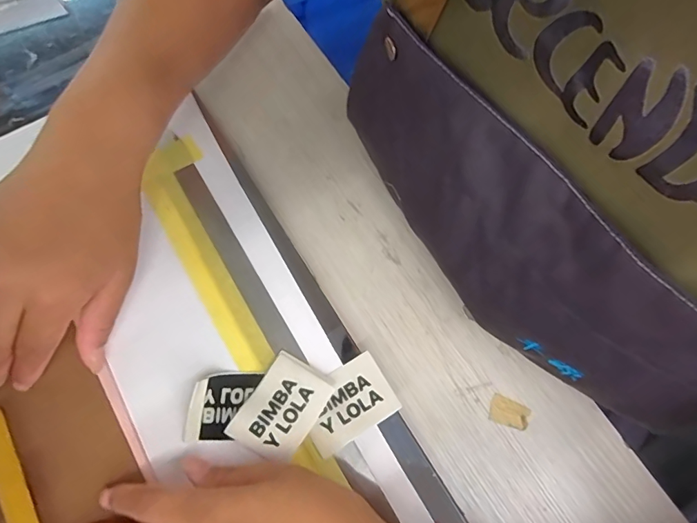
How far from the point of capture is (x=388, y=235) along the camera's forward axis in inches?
13.04

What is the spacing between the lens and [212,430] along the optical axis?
269 mm

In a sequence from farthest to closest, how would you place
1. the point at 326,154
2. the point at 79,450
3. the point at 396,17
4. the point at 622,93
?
the point at 326,154 > the point at 79,450 > the point at 396,17 > the point at 622,93

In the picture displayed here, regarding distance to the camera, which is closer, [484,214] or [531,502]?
[484,214]

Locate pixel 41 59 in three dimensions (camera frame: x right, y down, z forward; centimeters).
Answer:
(-25.8, -16.9, 37.1)

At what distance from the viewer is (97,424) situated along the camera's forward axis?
277 mm

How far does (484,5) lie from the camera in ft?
0.680

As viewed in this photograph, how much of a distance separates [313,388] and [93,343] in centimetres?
13.6

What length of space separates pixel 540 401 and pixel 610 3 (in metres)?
0.230

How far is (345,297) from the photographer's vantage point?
0.317m

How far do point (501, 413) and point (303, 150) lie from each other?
0.245m

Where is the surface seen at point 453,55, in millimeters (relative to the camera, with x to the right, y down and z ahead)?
(52, -103, 221)

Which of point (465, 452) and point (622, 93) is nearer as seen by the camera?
point (622, 93)

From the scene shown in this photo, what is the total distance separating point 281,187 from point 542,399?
241 millimetres

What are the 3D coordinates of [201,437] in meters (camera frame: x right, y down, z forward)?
(-0.089, 0.106, 0.268)

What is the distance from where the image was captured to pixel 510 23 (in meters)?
0.202

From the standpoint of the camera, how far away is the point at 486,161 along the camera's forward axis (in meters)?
0.226

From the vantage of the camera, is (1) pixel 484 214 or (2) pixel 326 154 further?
(2) pixel 326 154

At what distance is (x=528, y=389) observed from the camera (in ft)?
0.969

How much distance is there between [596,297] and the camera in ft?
0.661

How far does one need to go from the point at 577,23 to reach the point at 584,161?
0.189 feet

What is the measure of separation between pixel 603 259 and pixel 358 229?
0.176 metres

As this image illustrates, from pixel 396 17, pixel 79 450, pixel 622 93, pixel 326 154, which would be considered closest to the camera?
pixel 622 93
